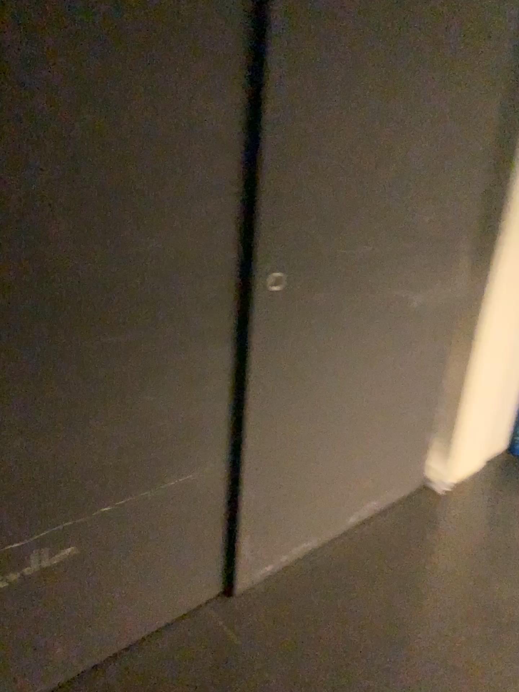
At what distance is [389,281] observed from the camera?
1.95 meters

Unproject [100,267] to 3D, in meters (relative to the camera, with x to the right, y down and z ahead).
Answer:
(-0.34, -0.15, 1.23)

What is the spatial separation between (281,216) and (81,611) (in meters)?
1.17

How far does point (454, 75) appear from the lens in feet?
5.95

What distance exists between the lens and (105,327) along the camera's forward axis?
1.31 meters

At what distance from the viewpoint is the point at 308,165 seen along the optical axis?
1515mm

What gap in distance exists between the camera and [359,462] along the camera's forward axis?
7.20 feet

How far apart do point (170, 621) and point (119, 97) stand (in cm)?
148

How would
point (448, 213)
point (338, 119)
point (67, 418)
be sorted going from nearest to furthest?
point (67, 418), point (338, 119), point (448, 213)

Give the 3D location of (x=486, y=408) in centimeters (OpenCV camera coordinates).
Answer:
(104, 32, 263)

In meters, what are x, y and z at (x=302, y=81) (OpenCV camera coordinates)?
(0.11, -0.63, 1.41)

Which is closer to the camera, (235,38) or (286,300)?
(235,38)

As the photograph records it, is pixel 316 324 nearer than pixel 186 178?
No

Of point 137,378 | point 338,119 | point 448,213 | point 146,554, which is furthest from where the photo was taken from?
point 448,213

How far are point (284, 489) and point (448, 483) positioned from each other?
99 centimetres

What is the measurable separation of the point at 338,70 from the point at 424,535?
1.67m

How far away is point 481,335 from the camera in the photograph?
243cm

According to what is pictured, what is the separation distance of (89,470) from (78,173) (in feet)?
2.31

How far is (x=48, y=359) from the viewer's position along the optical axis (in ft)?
4.05

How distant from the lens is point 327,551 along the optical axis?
6.87ft

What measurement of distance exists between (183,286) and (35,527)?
2.19 ft

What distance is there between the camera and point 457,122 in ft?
6.27

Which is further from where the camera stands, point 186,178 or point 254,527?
point 254,527
